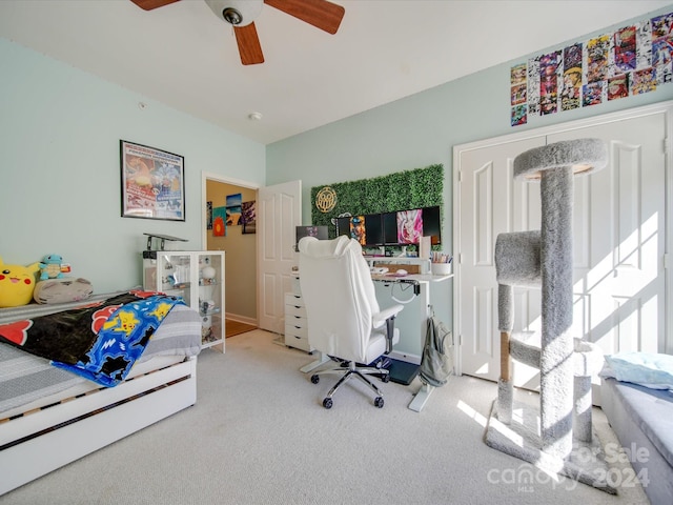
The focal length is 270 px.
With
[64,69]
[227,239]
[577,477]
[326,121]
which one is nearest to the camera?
[577,477]

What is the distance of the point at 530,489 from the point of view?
1300 mm

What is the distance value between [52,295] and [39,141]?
1.26 m

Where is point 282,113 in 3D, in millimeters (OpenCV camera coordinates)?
(-630, -1621, 3113)

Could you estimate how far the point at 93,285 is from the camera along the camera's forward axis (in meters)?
2.44

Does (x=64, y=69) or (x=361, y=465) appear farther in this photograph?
(x=64, y=69)

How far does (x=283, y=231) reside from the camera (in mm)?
3691

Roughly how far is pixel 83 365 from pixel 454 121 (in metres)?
3.26

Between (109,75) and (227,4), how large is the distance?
1843 millimetres

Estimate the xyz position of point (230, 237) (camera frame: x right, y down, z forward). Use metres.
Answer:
(-1.80, -0.26, 4.57)

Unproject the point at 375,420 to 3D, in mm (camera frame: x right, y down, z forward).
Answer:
(269, 1146, 1829)

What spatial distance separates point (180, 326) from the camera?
191 cm

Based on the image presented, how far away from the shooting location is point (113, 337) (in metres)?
1.56

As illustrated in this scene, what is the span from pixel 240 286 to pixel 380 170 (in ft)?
9.77

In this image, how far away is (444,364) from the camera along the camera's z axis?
2098mm

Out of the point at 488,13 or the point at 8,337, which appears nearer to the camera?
the point at 8,337

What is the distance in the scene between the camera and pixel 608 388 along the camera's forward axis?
1640 millimetres

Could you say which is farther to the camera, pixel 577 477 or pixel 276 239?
pixel 276 239

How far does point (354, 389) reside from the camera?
2.23m

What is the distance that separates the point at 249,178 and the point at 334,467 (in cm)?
350

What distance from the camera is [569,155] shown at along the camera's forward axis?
4.22 ft

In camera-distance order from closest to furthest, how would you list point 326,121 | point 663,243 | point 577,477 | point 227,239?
point 577,477
point 663,243
point 326,121
point 227,239

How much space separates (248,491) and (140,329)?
3.68 feet
